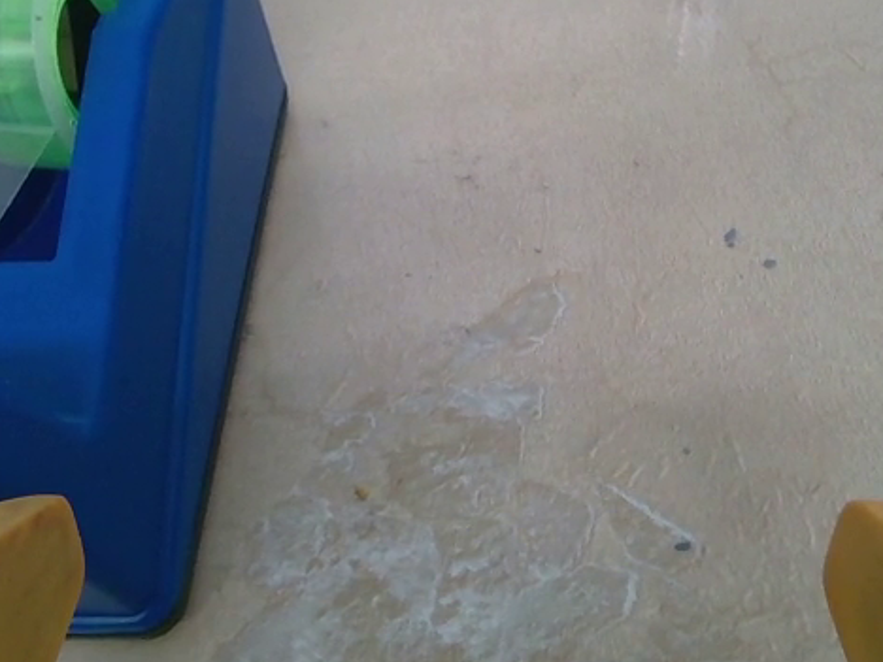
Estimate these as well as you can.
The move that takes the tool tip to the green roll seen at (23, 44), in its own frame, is 7.4 cm left, 5.0 cm up and 6.0 cm forward.
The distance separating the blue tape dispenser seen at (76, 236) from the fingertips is 8.0 cm.
